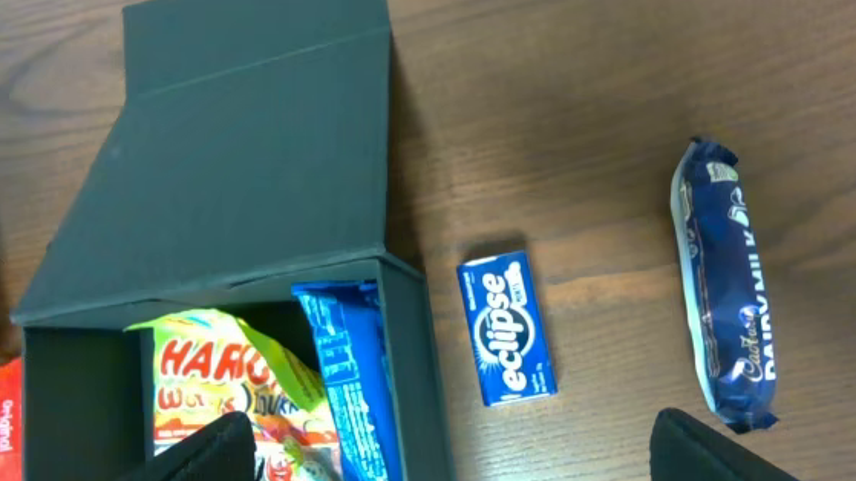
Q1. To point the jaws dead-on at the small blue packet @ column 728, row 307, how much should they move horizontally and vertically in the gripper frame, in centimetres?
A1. Right: 13.7 cm, then down: 4.6 cm

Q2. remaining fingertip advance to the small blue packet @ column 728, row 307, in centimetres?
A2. 14.1 cm

